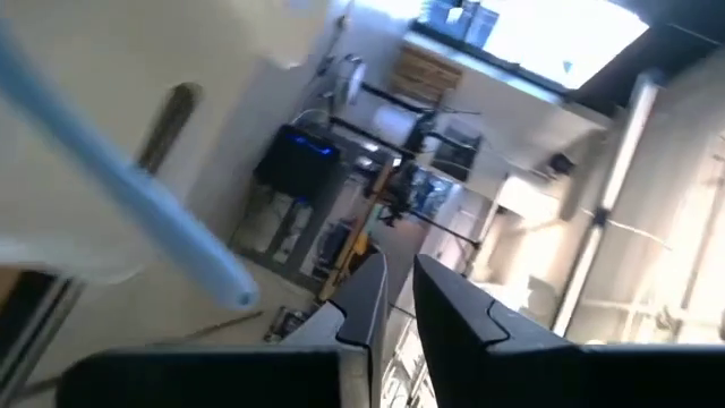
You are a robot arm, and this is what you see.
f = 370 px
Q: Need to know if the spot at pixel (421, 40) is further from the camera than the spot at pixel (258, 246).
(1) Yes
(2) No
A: 1
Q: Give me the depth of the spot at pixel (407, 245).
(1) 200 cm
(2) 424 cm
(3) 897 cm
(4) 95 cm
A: 2
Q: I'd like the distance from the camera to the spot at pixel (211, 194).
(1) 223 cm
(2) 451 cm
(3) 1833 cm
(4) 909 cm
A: 1
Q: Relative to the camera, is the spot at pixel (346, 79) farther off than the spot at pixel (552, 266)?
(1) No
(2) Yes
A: 1
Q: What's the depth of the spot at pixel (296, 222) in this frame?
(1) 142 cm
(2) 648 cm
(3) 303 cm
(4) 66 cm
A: 3
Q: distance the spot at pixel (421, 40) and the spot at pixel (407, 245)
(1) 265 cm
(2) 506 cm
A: 1
